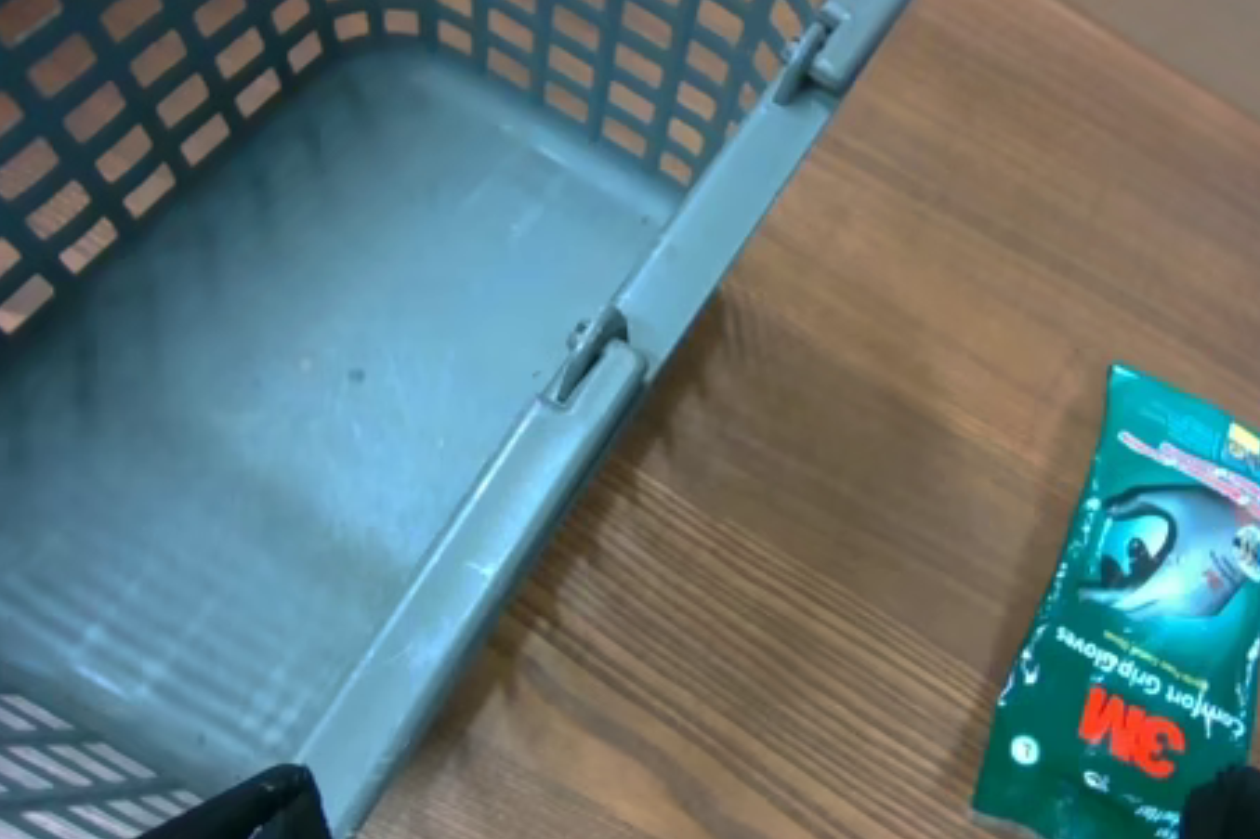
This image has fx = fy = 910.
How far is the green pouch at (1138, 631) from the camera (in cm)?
51.1
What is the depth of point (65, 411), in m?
0.386
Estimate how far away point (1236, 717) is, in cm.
47.8
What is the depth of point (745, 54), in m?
0.391
